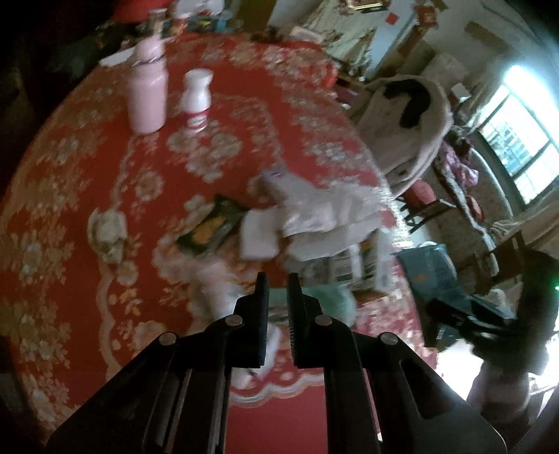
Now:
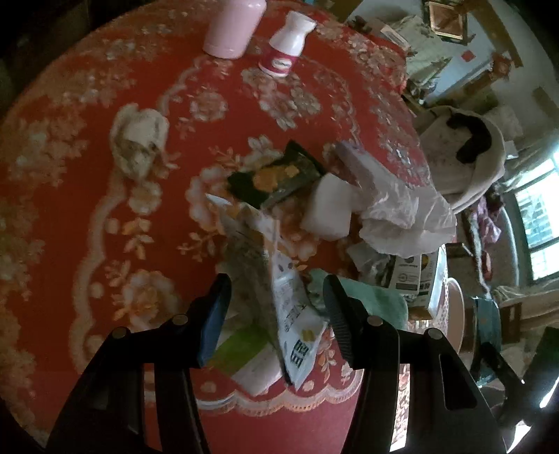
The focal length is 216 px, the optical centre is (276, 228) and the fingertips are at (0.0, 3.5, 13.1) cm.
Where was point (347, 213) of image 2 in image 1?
[272, 238]
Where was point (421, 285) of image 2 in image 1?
[365, 270]
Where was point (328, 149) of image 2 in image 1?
[253, 183]
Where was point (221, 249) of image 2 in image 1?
[188, 293]
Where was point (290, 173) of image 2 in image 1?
[219, 222]
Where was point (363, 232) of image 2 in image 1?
[293, 245]
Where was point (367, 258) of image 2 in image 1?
[300, 266]
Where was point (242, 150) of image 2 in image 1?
[183, 214]
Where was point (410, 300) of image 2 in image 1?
[357, 285]
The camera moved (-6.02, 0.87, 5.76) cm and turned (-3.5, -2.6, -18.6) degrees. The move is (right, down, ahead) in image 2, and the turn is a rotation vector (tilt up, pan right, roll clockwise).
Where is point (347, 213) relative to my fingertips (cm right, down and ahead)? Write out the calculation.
In image 1: (272, 238)
Lens distortion: small
With the camera's turn undone = (272, 238) rotated by (3.5, 2.6, 18.6) degrees = (281, 225)
Shift in x = 281 - 347 = -66 px
Pixels from centre = 281 - 276 = 5 px
Depth = (focal length * move right - pixels from centre * move ahead) / shift = (216 * (-6.02) - 5 * 5.76) / (-66) = (-1300.32 - 28.8) / (-66) = -1329.12 / (-66) = 20.1 cm
Right of the camera: about 6.9 cm
Down from the camera: about -1.4 cm
Offset = (right, down, depth) - fingertips = (6.9, -1.4, 20.1) - (0.0, 3.5, 13.1) = (6.9, -4.9, 7.0) cm
If I closed now, would that point be between the fingertips? no
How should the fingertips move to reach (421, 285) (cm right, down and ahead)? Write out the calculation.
In image 1: (365, 270)
Lens distortion: too large to triangulate
Depth by eye: about 21.1 cm
Right of the camera: about 17.5 cm
Down from the camera: about 6.9 cm
Offset = (right, down, depth) - fingertips = (17.5, 6.9, 21.1) - (0.0, 3.5, 13.1) = (17.5, 3.4, 8.0) cm
If I closed now, would that point be between the fingertips? no
